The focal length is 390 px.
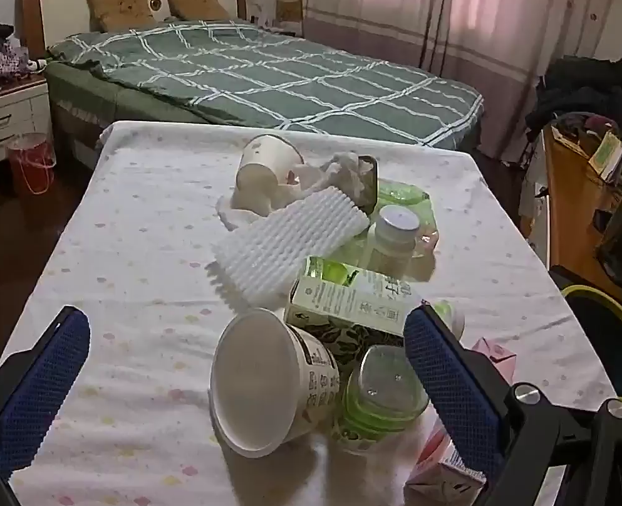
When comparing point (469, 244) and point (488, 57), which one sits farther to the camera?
point (488, 57)

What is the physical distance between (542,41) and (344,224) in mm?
3070

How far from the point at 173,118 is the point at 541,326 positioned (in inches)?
48.85

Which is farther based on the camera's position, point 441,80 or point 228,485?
point 441,80

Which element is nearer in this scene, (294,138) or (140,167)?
(140,167)

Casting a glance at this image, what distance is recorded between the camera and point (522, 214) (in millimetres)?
1848

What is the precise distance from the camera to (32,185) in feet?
4.95

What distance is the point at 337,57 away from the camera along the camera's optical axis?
2277mm

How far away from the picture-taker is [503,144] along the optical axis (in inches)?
109.76

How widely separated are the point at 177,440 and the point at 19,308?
1.26 metres

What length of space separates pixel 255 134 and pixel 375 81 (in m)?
1.53

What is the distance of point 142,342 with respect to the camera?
287 mm

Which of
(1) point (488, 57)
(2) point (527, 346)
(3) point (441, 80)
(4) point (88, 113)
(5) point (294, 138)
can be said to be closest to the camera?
(2) point (527, 346)

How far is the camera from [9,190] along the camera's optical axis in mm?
1517

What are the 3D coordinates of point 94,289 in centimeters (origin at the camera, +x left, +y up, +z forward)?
(19.5, -3.9, 31.2)

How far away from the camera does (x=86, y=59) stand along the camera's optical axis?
60.34 inches

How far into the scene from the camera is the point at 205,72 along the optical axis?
1.56 meters

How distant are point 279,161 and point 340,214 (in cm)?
12.2

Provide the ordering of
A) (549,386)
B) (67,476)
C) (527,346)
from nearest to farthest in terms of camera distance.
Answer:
(67,476) < (549,386) < (527,346)

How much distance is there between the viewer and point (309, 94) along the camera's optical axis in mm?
1473

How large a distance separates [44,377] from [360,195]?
0.38 m

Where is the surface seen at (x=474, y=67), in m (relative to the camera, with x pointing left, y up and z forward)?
(-1.395, 1.425, 2.672)

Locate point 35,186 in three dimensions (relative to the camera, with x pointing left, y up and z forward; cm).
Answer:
(134.3, 30.0, 152.0)
